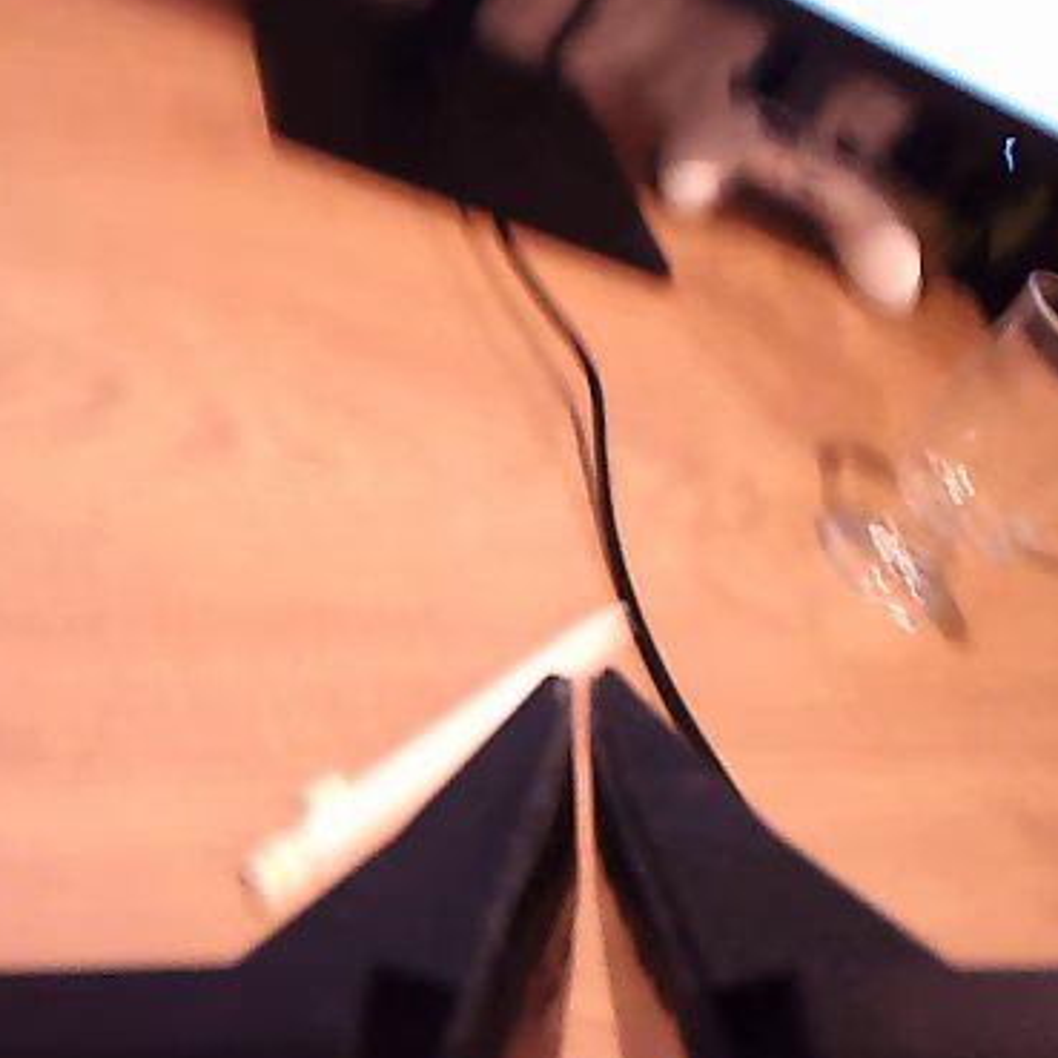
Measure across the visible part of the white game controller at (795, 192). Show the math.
Real size ≈ 14.6 cm
Endpoints: (674, 134), (919, 253)
Size in pixels = √((919 − 674)² + (253 − 134)²) = 272 px
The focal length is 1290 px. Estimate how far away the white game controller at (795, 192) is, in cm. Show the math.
Distance from the camera = focal length × real size ÷ size in pixels = 1290 × 14.6 ÷ 272 = 69.2 cm
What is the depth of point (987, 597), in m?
0.505
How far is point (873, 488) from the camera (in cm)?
52.4
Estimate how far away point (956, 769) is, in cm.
40.6
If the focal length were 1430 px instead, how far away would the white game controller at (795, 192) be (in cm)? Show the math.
Distance from the camera = focal length × real size ÷ size in pixels = 1430 × 14.6 ÷ 272 = 76.8 cm
